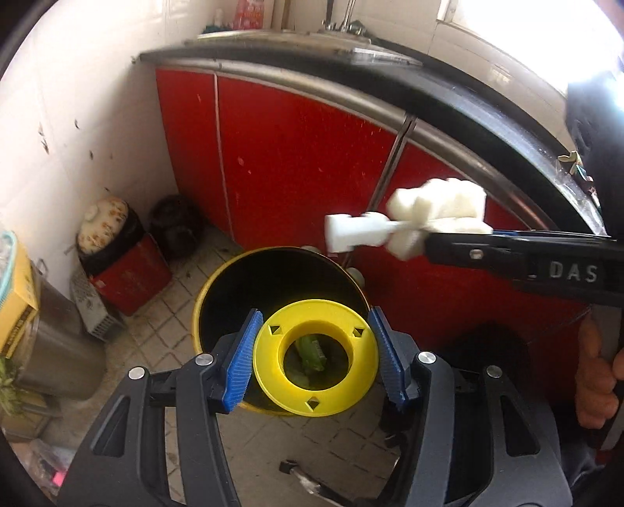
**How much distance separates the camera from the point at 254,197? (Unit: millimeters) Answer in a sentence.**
Along the camera's viewing axis, the point at 254,197 is 549 mm out.

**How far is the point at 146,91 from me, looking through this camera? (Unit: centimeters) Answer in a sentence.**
In this image, the depth of the point at 146,91 is roughly 50 cm.

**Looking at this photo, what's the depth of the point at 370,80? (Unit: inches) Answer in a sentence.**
The point at 370,80 appears at a camera distance of 8 in.

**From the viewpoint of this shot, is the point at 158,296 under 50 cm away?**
No.

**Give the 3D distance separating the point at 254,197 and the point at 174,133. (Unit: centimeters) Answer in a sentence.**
The point at 254,197 and the point at 174,133 are 41 cm apart.

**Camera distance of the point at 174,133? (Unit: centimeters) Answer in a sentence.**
The camera is separated from the point at 174,133 by 61 cm.

